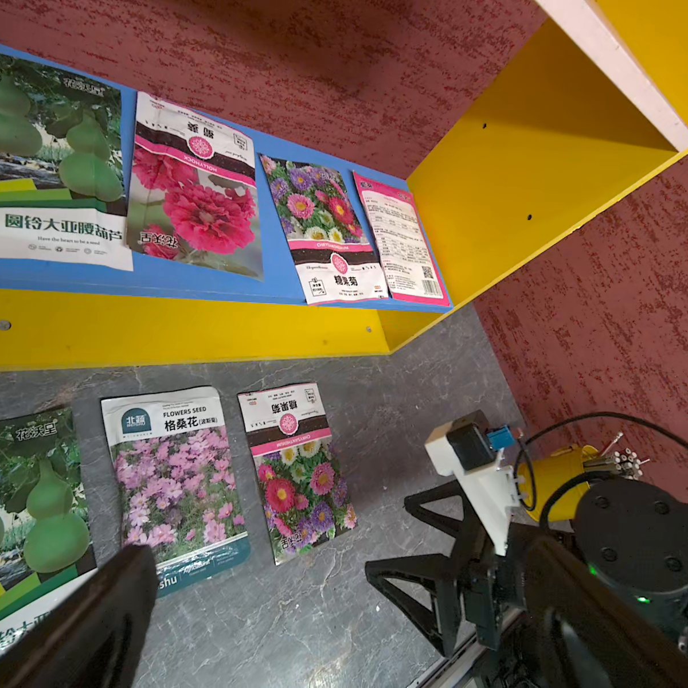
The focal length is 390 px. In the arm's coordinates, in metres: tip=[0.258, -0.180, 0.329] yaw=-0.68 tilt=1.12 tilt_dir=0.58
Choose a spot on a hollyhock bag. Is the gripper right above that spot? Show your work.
Hollyhock bag: pixel (198, 190)
Where the gripper would land: (134, 587)
Gap right in the image ≈ -0.043 m (as if seen from straight overhead; perspective puts the point's pixel right of the landing spot)
Gap up in the image ≈ 0.283 m
Image right, in the arm's axes = (cos(yaw), sin(yaw)) = (cos(-0.68), sin(-0.68)) = (0.778, -0.629)
Image up, in the arm's axes = (-sin(yaw), cos(yaw)) = (0.629, 0.778)
Move = gap right × image right + gap up × image up = -0.043 × (0.778, -0.629) + 0.283 × (0.629, 0.778) = (0.145, 0.247) m
Target = tip + move = (0.258, -0.180) + (0.145, 0.247) = (0.403, 0.067) m
Length of the move = √(0.145² + 0.247²) = 0.286 m
Lined up (within 0.02 m)? 0.286 ≥ 0.02, so no
